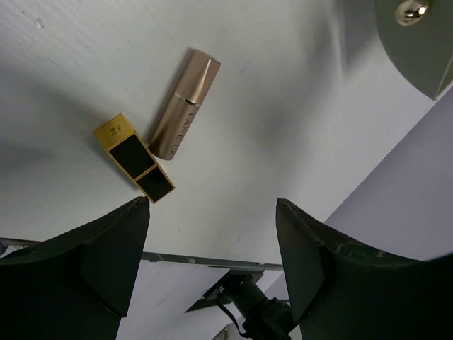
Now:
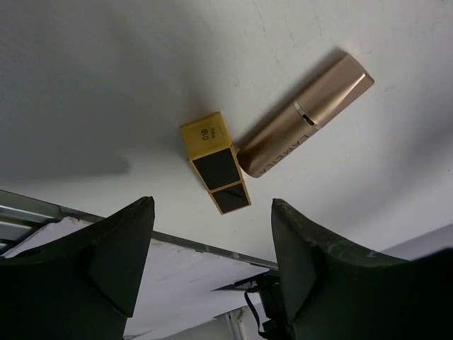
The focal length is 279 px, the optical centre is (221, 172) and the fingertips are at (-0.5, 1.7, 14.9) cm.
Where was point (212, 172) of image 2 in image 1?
[129, 160]
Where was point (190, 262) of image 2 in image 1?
[149, 276]
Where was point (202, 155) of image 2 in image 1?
[115, 144]
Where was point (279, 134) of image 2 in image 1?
[172, 119]
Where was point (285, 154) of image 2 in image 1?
[182, 133]
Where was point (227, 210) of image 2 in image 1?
[157, 198]
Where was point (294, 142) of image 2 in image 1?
[184, 121]
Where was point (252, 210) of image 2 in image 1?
[181, 198]
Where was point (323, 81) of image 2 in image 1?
[188, 72]
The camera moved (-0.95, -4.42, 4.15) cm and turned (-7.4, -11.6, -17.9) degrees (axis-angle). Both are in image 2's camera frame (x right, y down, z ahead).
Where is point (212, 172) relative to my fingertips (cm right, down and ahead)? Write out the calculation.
Match in image 1: (129, 160)
Lens distortion: small
Without the rotation = (129, 160) rotated by (7.4, 11.6, 17.9) degrees = (200, 107)
Disparity in y = 107 - 172 = -65 px
Pixels from centre = 107 - 172 = -65 px
Depth = (focal length × move down - pixels from centre × move ahead) / disparity = (279 × (-4.42) - (-65) × 4.15) / (-65) = (-1233.18 - (-269.75)) / (-65) = -963.43 / (-65) = 14.8 cm
Right of the camera = (x - centre x) × depth / focal length = (212 - 221) × 14.8 / 279 = -0.5 cm
Down from the camera = (y - centre y) × depth / focal length = (172 - 172) × 14.8 / 279 = 0.0 cm
From the fingertips = (right, down, depth) - fingertips = (-0.5, 0.0, 14.8) - (-0.5, 1.7, 14.9) = (0.0, -1.7, -0.1) cm
Between the fingers? maybe
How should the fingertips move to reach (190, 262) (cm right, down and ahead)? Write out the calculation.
Match in image 1: (149, 276)
Lens distortion: small
Without the rotation = (149, 276) rotated by (7.4, 11.6, 17.9) degrees = (187, 217)
Disparity in y = 217 - 262 = -45 px
Pixels from centre = 217 - 172 = 45 px
Depth = (focal length × move down - pixels from centre × move ahead) / disparity = (279 × (-4.42) - 45 × 4.15) / (-45) = (-1233.18 - 186.75) / (-45) = -1419.93 / (-45) = 31.6 cm
Right of the camera = (x - centre x) × depth / focal length = (190 - 221) × 31.6 / 279 = -3.5 cm
Down from the camera = (y - centre y) × depth / focal length = (262 - 172) × 31.6 / 279 = 10.2 cm
From the fingertips = (right, down, depth) - fingertips = (-3.5, 10.2, 31.6) - (-0.5, 1.7, 14.9) = (-3.0, 8.5, 16.7) cm
Between the fingers? no
